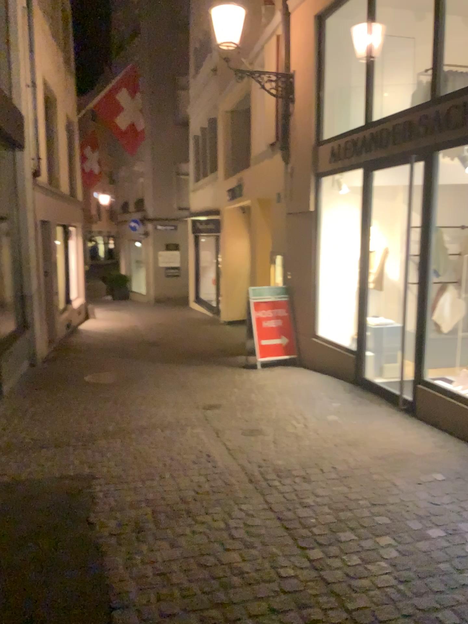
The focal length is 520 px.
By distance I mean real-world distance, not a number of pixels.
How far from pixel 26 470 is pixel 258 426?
6.53 ft

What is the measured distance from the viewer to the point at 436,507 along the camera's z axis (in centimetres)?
322

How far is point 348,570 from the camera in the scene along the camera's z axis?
102 inches

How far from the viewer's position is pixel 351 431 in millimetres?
4613

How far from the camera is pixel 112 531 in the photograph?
9.71 ft

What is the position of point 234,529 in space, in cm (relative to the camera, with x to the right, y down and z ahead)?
(1, 128, 300)

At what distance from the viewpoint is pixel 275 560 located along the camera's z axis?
269cm

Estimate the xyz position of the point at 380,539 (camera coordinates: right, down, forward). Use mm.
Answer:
(809, 1283, 2877)

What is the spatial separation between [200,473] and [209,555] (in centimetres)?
107

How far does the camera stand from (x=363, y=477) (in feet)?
12.0

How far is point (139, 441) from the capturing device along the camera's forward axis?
4.43m

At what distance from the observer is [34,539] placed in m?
2.90

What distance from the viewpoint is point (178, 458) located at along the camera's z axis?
406 centimetres

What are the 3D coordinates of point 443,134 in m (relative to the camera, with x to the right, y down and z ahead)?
(1.86, -1.51, 4.63)

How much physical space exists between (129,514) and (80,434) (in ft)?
5.23
